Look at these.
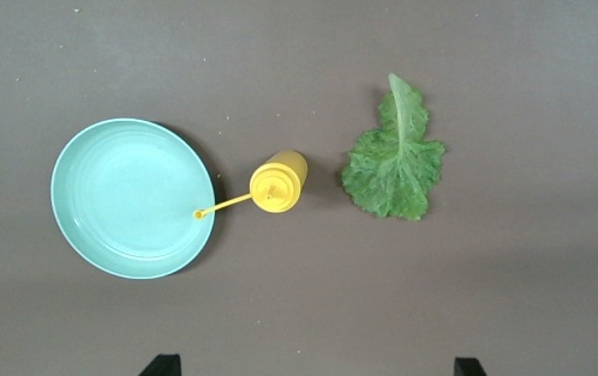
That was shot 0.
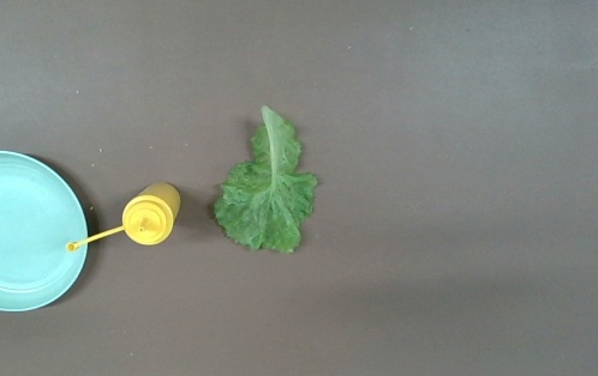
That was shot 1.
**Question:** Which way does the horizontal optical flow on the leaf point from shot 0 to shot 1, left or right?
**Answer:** Left

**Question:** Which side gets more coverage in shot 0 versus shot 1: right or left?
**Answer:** Left

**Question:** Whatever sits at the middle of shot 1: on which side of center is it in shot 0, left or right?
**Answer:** Right

